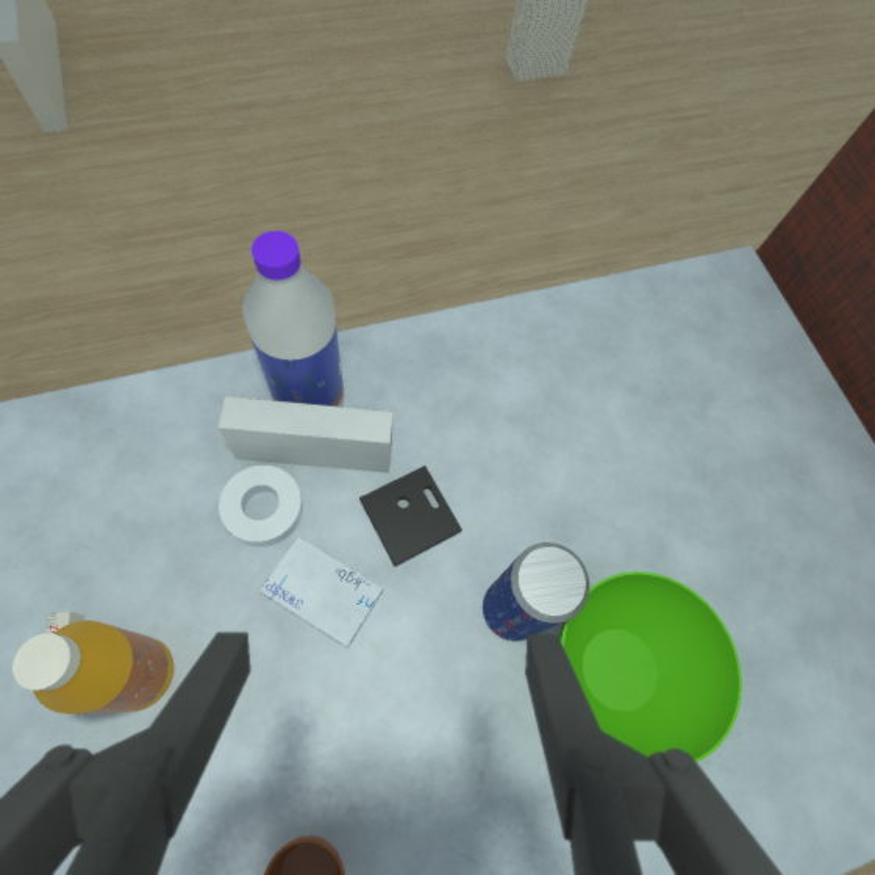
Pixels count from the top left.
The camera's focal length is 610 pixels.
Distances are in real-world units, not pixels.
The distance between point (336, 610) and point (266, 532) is 3 inches.
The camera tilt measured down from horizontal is 66°.
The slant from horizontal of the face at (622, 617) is 45°.
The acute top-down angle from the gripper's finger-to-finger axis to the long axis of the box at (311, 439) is 3°.
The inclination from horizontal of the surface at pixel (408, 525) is 0°.
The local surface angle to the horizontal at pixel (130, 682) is 90°.
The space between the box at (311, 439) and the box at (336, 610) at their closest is 3 inches.
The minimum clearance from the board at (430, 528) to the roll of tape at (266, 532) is 2 inches.
